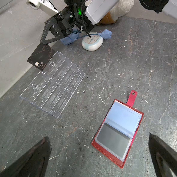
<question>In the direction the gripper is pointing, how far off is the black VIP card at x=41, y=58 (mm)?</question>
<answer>292 mm.</answer>
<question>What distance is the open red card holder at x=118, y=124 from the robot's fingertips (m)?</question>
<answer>About 0.238 m straight-line.</answer>
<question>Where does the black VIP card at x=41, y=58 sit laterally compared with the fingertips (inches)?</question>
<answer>About 7.9 in to the left.</answer>
